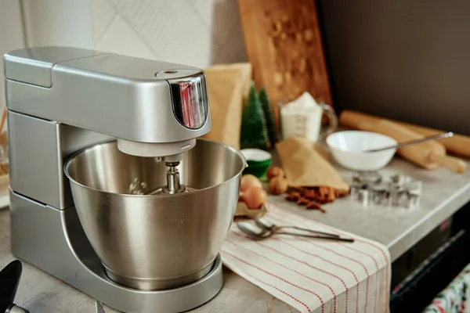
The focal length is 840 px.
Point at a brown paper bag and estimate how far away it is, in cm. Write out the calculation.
Position in the image: (227, 100)
Opposite edges: (223, 142), (230, 64)
Size in the image = √((230 - 223)² + (142 - 64)²) = 78 px
True size ≈ 16.6 cm
Distance from the camera = focal length × true size / size in the image = 840 × 16.6 / 78 = 178.8 cm
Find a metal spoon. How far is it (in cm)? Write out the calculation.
Position in the image: (268, 234)
Opposite edges: (238, 228), (352, 240)
Size in the image = √((352 - 238)² + (240 - 228)²) = 115 px
True size ≈ 20.2 cm
Distance from the camera = focal length × true size / size in the image = 840 × 20.2 / 115 = 147.5 cm
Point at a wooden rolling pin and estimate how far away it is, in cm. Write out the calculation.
Position in the image: (416, 151)
Opposite edges: (359, 121), (464, 170)
Size in the image = √((464 - 359)² + (170 - 121)²) = 116 px
True size ≈ 24.7 cm
Distance from the camera = focal length × true size / size in the image = 840 × 24.7 / 116 = 178.9 cm
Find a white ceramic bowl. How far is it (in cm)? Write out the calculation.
Position in the image: (356, 147)
Opposite edges: (328, 145), (394, 153)
Size in the image = √((394 - 328)² + (153 - 145)²) = 66 px
True size ≈ 14.2 cm
Distance from the camera = focal length × true size / size in the image = 840 × 14.2 / 66 = 180.7 cm
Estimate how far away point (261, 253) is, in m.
1.421
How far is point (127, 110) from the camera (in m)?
1.191
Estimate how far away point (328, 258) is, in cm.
140.7
